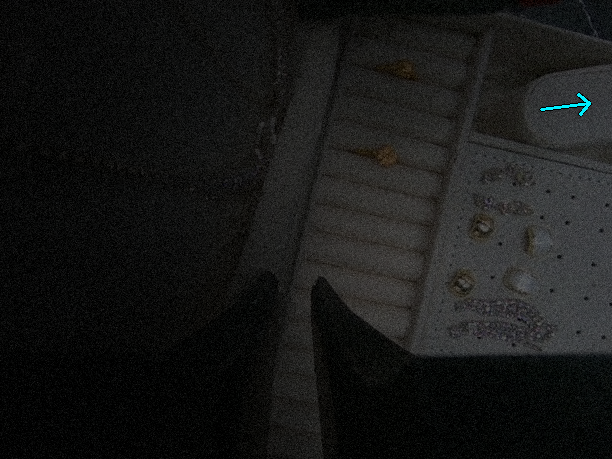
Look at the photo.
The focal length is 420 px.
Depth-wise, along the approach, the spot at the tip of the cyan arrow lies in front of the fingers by 3.1 in.
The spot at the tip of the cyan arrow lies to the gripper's right.
